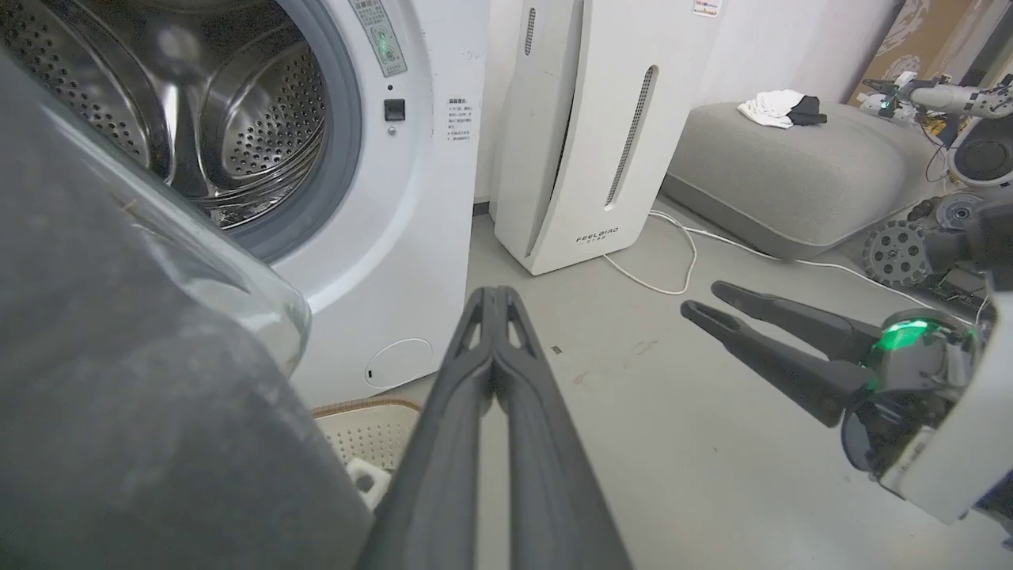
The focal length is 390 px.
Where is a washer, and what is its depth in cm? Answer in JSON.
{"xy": [160, 74], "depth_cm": 55.6}
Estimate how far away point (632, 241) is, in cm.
107.8
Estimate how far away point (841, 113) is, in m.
1.14
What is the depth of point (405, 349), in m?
0.62
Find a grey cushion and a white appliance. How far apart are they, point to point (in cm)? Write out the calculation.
Grey cushion: at (796, 184), depth ≈ 96.6 cm
White appliance: at (613, 54), depth ≈ 65.5 cm
Offset across the image ≈ 58.7 cm
Depth offset = 96.6 - 65.5 = 31.1 cm
Distance = sqrt(offset across the image^2 + depth offset^2) = sqrt(58.7^2 + 31.1^2) = 66.4 cm
